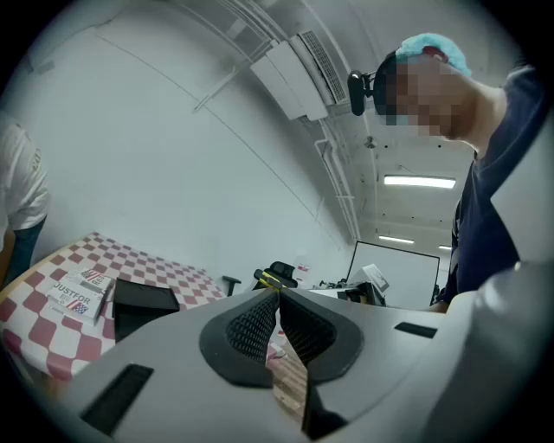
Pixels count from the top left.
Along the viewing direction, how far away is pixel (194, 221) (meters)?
Estimated at 1.045 meters.
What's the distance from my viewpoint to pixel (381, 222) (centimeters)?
It's about 368.4 centimeters away.
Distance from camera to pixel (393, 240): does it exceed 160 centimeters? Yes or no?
Yes
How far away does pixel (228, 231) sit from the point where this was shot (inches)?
51.3 inches.
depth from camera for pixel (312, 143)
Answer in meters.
Estimated at 2.209 meters.
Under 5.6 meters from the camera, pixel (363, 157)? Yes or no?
Yes
